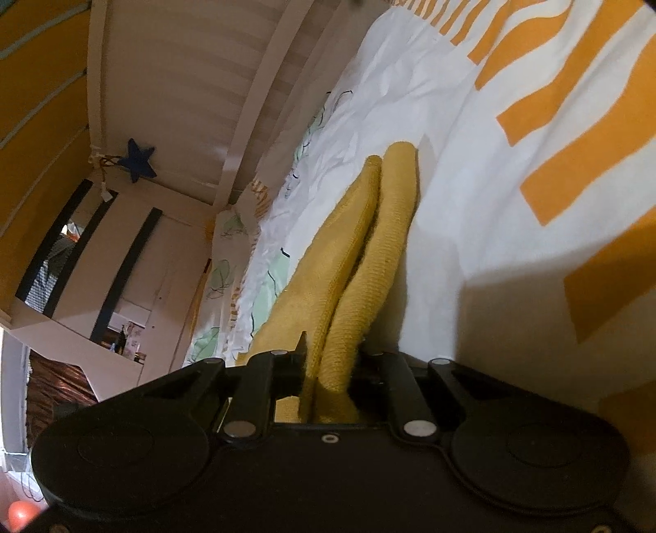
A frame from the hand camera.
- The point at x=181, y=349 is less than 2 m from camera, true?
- yes
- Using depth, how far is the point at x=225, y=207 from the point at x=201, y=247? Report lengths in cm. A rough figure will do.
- ~21 cm
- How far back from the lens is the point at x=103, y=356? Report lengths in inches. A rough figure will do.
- ~35 in
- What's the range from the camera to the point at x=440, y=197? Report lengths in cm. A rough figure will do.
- ~10 cm
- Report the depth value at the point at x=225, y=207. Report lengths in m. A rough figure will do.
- ~1.32 m
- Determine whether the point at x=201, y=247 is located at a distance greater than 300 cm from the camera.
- no
